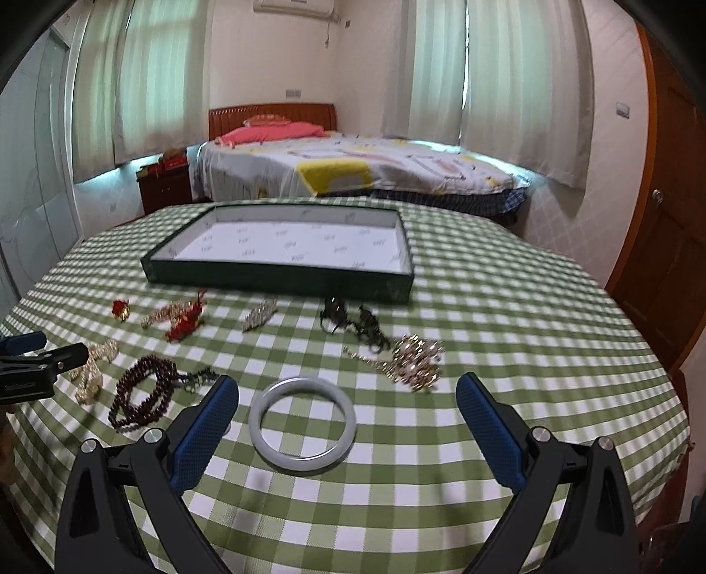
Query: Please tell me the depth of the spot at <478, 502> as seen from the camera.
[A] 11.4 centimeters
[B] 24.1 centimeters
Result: [A]
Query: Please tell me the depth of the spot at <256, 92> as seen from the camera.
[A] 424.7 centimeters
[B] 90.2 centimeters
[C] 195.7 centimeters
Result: [C]
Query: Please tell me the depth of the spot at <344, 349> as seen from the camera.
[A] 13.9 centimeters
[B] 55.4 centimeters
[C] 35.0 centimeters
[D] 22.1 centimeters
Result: [D]
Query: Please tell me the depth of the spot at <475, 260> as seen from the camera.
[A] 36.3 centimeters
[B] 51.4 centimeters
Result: [A]
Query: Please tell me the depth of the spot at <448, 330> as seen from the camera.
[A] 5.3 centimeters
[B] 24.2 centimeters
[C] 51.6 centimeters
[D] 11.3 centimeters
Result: [B]
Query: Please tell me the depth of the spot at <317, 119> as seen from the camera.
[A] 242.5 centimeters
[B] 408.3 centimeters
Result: [A]
